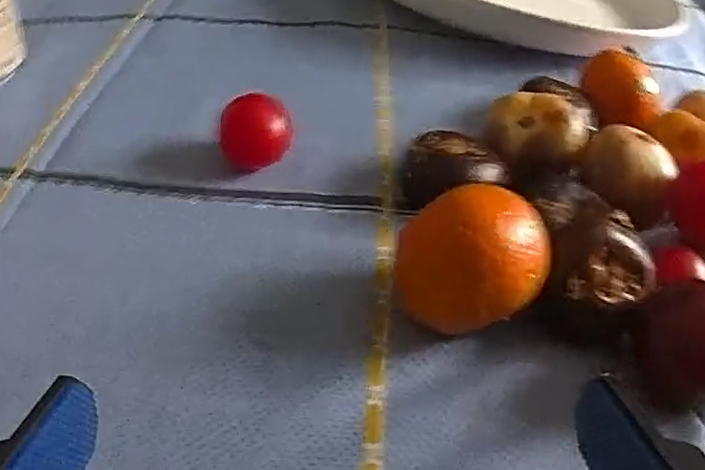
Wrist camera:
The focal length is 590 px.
The big orange at (473, 256) width? Give it in centimeters. Answer: 5
The big orange at (473, 256) is how far from the dark brown fruit at (440, 161)? Give it in centimeters. Answer: 7
